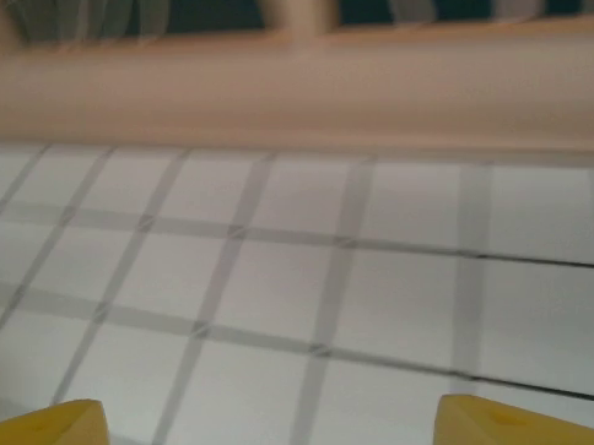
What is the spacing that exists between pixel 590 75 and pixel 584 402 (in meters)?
0.24

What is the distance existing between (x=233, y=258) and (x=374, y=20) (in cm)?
22.8

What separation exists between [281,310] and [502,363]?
16.2cm

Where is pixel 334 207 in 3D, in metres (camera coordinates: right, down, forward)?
(0.033, -0.013, 0.443)

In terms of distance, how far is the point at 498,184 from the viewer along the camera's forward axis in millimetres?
428

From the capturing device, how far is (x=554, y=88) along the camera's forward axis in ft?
1.34

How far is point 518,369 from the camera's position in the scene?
1.080ft

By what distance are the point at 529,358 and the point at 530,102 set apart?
0.704ft

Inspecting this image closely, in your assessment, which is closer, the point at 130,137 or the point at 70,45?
the point at 70,45

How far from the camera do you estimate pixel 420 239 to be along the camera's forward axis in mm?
407

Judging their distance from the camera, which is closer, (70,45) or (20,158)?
(70,45)

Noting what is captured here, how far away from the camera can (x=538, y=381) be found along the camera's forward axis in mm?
322

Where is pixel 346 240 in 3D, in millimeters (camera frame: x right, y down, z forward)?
(42, 16, 418)

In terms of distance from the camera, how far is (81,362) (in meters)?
0.39

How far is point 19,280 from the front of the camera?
45.6 centimetres

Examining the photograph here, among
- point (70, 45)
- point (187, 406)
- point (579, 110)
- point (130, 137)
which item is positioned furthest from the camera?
point (130, 137)

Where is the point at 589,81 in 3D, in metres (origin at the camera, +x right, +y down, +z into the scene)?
(0.227, -0.109, 0.398)

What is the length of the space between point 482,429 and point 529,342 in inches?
11.77

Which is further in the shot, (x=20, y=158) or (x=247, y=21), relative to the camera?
(x=20, y=158)

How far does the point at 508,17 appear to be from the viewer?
0.38 metres

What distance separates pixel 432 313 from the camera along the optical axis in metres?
0.36

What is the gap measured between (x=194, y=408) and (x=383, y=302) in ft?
0.54

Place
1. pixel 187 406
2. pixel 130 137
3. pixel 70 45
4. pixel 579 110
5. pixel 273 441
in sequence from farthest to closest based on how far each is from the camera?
pixel 130 137
pixel 70 45
pixel 579 110
pixel 187 406
pixel 273 441
